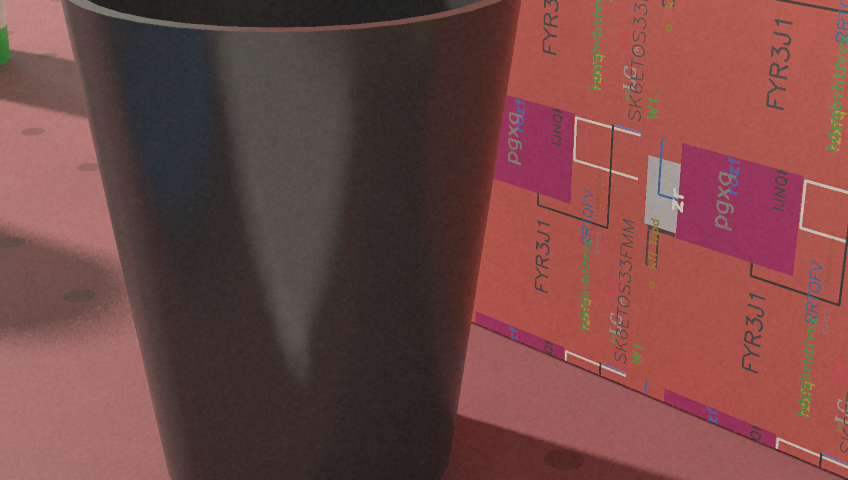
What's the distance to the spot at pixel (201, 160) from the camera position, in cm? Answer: Roughly 26.1 centimeters from the viewpoint.
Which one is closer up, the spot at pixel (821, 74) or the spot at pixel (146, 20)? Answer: the spot at pixel (146, 20)
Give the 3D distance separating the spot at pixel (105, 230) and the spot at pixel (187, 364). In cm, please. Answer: roughly 17.4 centimeters
